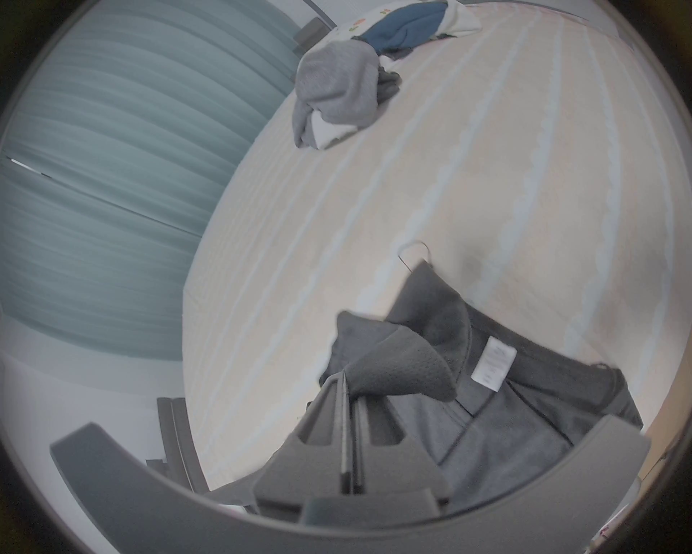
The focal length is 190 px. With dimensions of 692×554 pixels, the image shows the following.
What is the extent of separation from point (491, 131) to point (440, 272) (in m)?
0.165

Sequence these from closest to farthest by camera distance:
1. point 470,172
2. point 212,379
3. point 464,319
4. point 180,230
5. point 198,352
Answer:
1. point 464,319
2. point 470,172
3. point 212,379
4. point 198,352
5. point 180,230

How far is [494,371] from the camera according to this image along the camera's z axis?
0.319 ft

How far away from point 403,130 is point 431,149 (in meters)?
0.063

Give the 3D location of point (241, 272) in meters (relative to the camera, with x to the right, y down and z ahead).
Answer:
(-0.237, -0.012, 0.389)

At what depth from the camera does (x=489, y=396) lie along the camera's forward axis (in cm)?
9.4

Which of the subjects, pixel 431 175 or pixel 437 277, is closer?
pixel 437 277

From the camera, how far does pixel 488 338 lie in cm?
10.5

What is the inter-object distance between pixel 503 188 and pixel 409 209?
89 mm

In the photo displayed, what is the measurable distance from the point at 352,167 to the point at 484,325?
24.4cm

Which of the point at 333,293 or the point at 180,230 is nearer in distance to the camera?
the point at 333,293

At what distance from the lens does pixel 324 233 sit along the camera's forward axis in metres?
0.239

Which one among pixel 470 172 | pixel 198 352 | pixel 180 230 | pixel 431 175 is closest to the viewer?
pixel 470 172

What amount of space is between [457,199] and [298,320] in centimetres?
22.0

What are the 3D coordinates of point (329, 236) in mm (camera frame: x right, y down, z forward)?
(-21, -52, 232)

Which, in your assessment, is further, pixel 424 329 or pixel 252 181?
pixel 252 181

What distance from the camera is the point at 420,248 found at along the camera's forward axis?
0.515ft

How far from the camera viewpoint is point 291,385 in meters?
0.211

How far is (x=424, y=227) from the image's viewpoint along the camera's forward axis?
0.159 m

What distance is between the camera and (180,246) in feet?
3.661

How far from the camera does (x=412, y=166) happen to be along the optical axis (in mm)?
180

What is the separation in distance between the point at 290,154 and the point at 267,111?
1.086 metres

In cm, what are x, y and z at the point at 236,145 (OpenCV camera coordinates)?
(-73.9, -88.7, 98.0)
